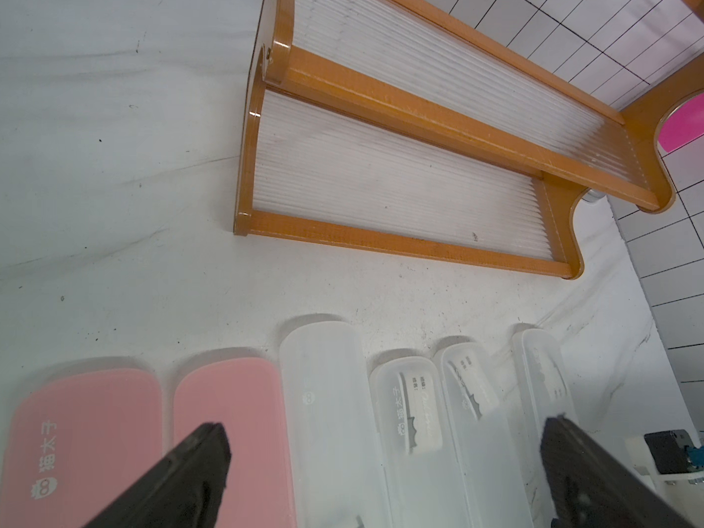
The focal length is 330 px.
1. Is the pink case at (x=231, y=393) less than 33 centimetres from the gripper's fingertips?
yes
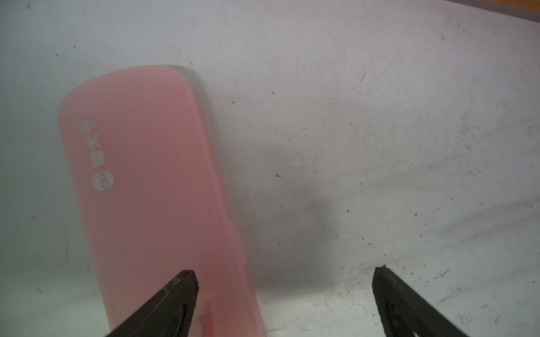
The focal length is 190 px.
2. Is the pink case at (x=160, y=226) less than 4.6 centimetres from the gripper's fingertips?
no
